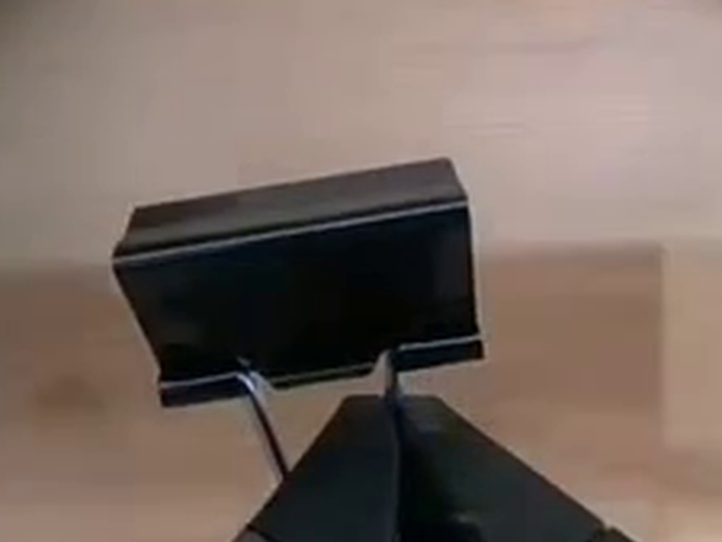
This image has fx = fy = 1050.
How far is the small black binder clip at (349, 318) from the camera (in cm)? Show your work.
Actual span ≈ 3.5 cm
Endpoints: (152, 351), (471, 298)
Span in the image = √((471 - 152)² + (351 - 298)²) = 323 px
Distance = focal length · actual span / span in the image = 1050 · 3.5 / 323 = 11.4 cm
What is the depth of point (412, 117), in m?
0.141
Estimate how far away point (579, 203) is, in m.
0.142
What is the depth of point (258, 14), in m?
0.139
